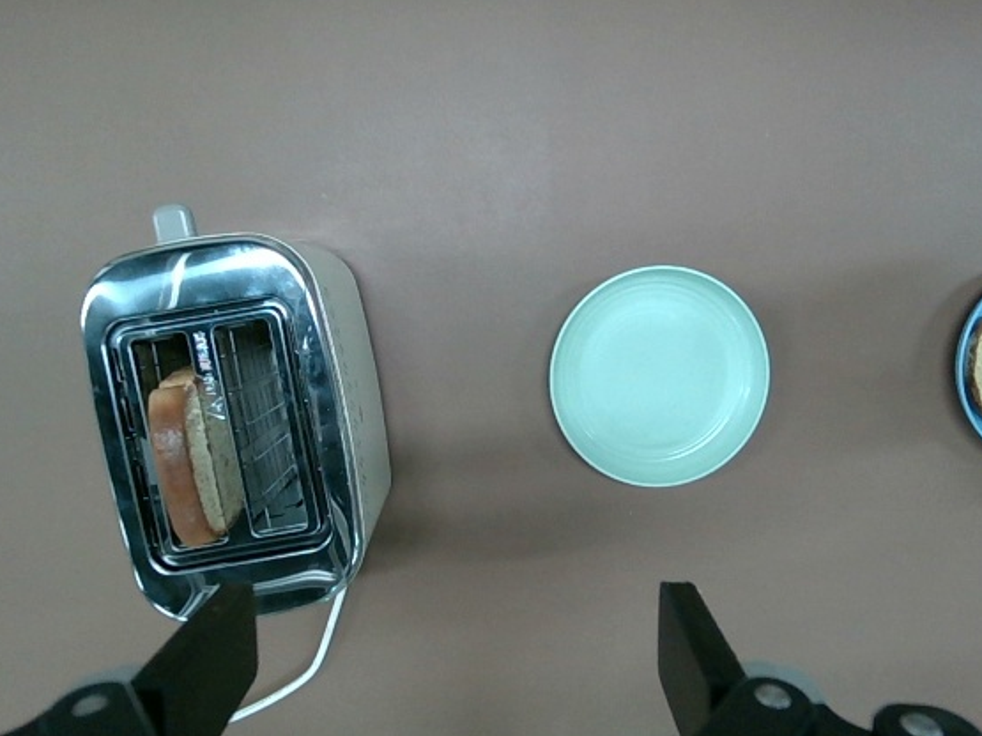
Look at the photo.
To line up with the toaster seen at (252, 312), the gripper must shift left.
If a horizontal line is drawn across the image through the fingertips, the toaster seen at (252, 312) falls above it.
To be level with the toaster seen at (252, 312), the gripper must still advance 10.6in.
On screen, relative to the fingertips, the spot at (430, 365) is higher.
